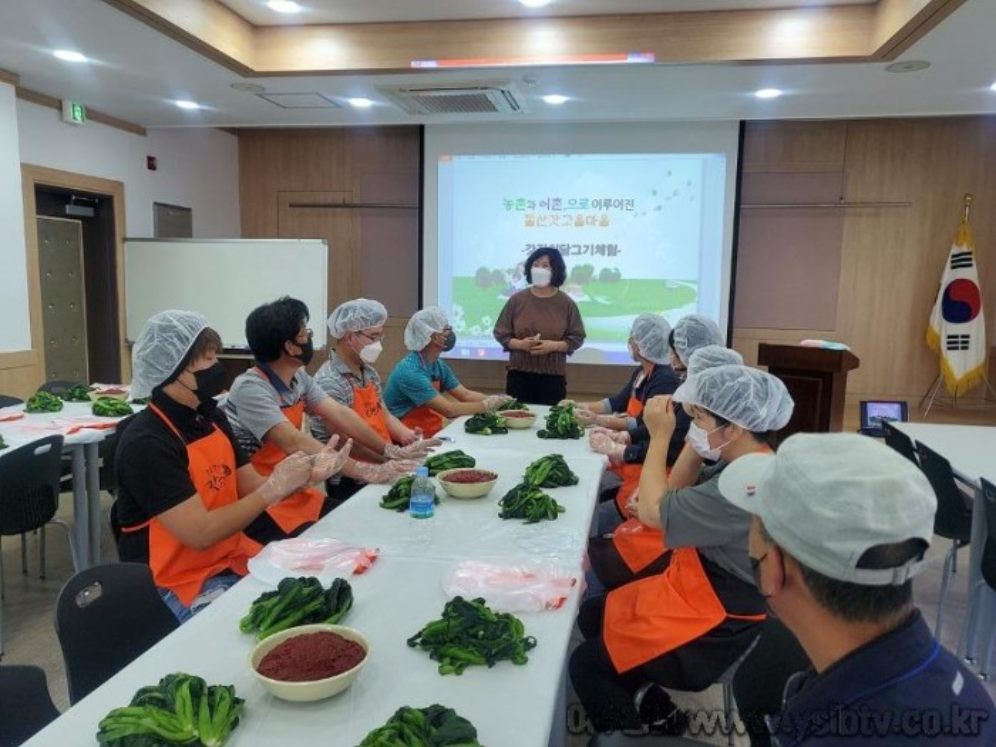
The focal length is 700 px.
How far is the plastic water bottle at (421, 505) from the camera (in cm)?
215.6
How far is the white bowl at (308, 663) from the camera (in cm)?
119.5
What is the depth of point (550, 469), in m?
2.518
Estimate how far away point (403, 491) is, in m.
2.258
